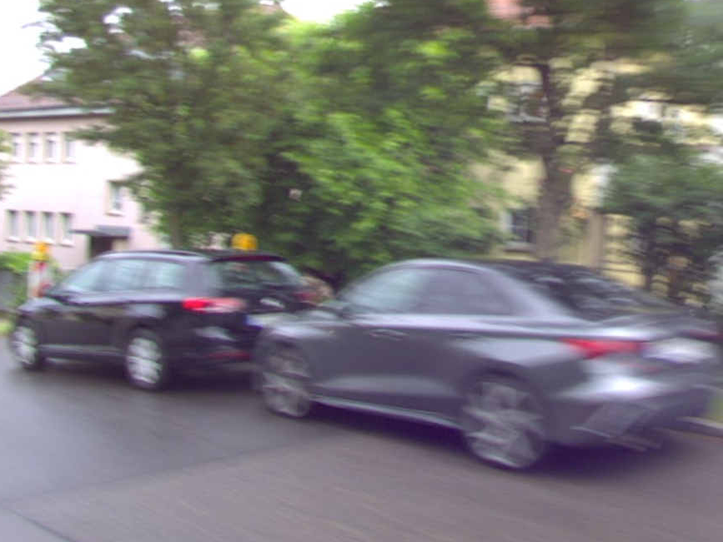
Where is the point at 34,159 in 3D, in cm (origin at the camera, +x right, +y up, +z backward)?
(-1232, 422, -3498)

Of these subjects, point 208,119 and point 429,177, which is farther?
point 429,177

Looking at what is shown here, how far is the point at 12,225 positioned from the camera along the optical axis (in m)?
36.1

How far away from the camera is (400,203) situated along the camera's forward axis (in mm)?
16539

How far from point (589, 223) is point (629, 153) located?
26.8 feet

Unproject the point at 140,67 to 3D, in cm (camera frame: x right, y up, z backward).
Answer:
(-347, 321, -1424)

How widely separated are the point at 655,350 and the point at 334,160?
11.8m

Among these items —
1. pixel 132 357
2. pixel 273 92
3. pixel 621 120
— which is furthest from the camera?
pixel 273 92

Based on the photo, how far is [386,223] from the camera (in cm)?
1682

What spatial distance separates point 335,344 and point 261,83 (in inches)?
353

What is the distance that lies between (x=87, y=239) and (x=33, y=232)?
3.55 m

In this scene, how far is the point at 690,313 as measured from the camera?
5.39 metres

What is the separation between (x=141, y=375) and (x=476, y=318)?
4.72 metres

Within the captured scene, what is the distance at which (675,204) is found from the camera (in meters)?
13.0

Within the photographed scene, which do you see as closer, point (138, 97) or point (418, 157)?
point (138, 97)

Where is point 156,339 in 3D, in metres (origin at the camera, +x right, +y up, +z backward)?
(-2.06, -0.69, -9.20)

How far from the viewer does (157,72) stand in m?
14.1

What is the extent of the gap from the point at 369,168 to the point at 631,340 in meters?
11.8

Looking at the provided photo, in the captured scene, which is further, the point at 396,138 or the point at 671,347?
the point at 396,138

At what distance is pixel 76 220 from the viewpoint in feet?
109

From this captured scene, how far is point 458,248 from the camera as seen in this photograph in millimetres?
17635

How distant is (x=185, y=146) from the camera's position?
14.4m

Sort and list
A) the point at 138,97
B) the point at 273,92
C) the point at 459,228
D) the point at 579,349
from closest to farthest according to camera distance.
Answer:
the point at 579,349, the point at 138,97, the point at 273,92, the point at 459,228
